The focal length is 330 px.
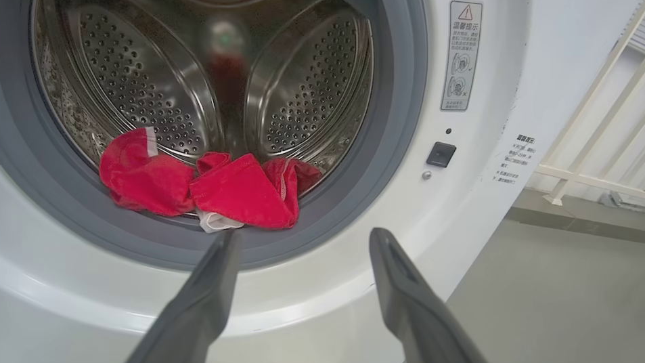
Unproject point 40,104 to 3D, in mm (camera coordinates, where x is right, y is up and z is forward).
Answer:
(-244, 67, 266)

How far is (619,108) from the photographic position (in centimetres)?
118.7

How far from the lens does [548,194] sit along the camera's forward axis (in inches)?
55.40

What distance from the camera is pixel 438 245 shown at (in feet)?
1.15

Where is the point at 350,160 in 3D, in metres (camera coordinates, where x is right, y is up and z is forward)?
(0.028, 0.020, 0.333)

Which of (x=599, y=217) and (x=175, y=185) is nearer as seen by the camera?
(x=175, y=185)

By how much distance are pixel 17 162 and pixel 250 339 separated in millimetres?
286

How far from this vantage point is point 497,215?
0.35 m

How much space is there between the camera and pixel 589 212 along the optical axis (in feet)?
4.59

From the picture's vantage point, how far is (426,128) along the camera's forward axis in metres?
0.30

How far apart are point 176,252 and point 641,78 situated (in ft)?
5.04

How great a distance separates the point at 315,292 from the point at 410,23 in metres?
0.28

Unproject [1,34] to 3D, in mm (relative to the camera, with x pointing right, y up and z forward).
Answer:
(-214, 99, 200)

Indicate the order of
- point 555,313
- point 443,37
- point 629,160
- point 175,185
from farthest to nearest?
point 629,160 → point 555,313 → point 175,185 → point 443,37

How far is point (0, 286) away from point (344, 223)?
322mm

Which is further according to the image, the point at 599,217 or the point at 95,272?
the point at 599,217

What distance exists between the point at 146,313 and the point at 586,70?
1.554 feet

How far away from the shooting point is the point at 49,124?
276 mm

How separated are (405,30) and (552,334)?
0.97 m

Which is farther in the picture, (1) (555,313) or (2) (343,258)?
(1) (555,313)

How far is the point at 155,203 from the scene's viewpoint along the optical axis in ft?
1.12

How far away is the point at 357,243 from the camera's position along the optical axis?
13.90 inches

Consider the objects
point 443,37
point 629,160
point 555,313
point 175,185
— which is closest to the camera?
point 443,37
